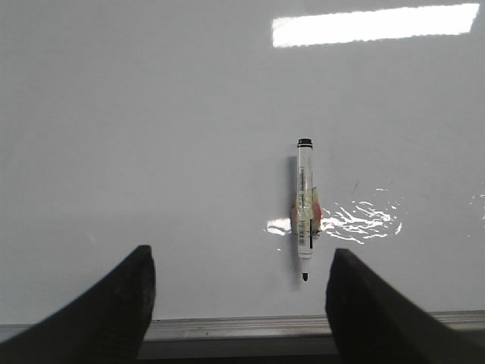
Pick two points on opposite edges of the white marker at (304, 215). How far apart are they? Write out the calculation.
True size ≈ 13.6 cm
Edge pixels: (304, 139), (304, 280)
Apparent size = 280 − 139 = 141 px
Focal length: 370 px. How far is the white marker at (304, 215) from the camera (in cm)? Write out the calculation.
Depth = focal length × true size ÷ apparent size = 370 × 13.6 ÷ 141 = 35.7 cm
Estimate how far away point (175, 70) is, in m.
0.402
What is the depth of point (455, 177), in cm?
39.1
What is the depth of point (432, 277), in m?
0.377
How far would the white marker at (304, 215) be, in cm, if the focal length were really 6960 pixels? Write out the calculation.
Depth = focal length × true size ÷ apparent size = 6960 × 13.6 ÷ 141 = 671.3 cm
